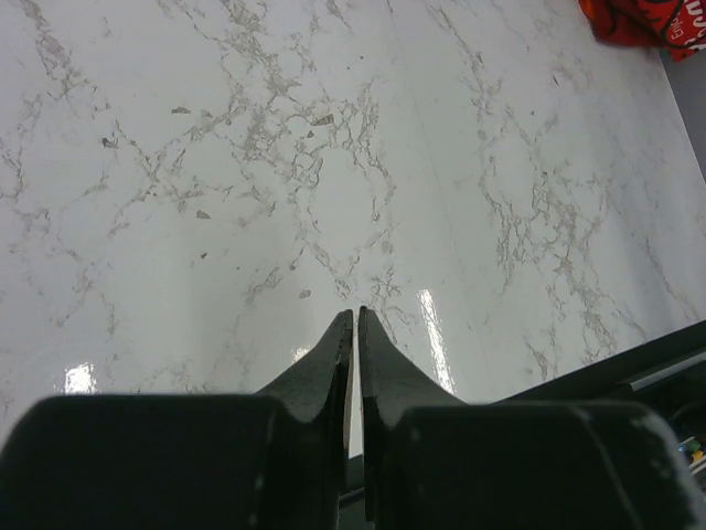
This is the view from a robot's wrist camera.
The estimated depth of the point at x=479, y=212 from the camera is 464 mm.
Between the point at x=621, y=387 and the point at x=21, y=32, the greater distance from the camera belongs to the point at x=621, y=387.
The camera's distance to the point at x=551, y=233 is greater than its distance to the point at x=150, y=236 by 178 mm.
